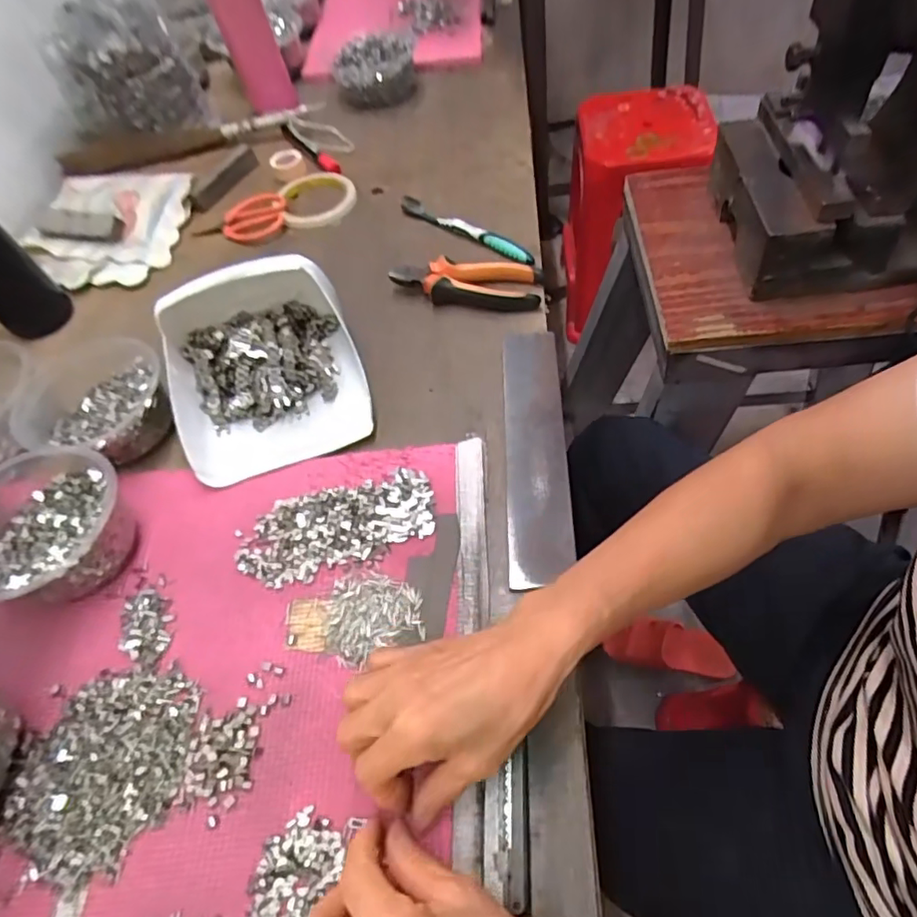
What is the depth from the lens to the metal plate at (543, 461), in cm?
48.4
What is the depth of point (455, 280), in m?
0.575
